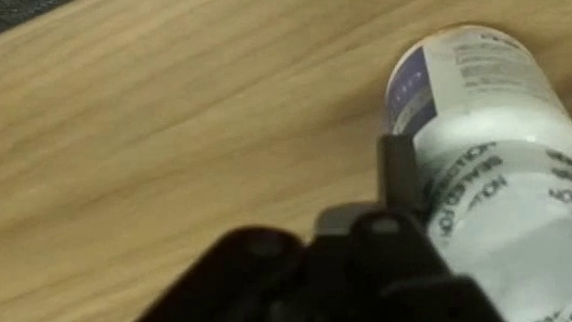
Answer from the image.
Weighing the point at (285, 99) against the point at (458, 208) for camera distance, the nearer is the point at (458, 208).
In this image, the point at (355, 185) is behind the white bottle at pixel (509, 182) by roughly 0.102 metres.
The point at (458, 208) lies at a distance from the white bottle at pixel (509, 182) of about 0.011 metres.
